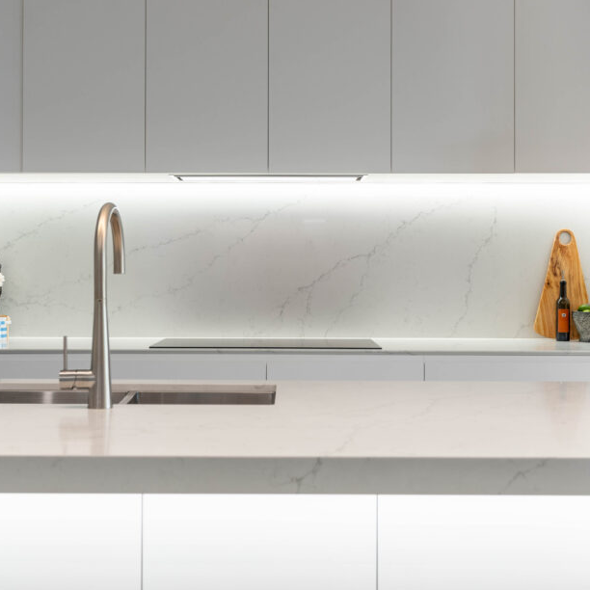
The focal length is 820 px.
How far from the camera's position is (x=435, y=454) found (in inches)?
48.3

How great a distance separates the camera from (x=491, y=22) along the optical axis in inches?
126

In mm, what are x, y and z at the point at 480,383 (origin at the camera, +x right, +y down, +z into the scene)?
(441, 209, 1958)

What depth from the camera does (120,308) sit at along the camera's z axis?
370 centimetres

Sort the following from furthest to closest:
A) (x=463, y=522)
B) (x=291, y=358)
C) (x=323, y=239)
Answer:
(x=323, y=239)
(x=291, y=358)
(x=463, y=522)

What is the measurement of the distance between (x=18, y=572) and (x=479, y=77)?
255cm

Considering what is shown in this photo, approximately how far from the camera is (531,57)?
10.5 feet

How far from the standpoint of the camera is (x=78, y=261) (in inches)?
146

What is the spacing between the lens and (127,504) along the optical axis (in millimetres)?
1391

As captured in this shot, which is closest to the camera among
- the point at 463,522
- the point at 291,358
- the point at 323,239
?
the point at 463,522

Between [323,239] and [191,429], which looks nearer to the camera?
[191,429]

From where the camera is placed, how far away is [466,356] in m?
3.07

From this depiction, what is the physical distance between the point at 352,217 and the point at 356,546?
2.43 metres

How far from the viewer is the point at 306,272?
370 centimetres

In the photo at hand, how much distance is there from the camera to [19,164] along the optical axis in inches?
127

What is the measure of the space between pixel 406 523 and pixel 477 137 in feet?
7.05

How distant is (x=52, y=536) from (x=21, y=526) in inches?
2.1

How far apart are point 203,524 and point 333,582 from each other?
9.4 inches

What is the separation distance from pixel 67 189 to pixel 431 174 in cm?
164

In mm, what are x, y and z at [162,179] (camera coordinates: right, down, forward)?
(-576, -501, 3522)

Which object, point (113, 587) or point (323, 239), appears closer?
point (113, 587)

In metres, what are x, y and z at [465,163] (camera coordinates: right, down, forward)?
(0.67, -0.52, 3.23)
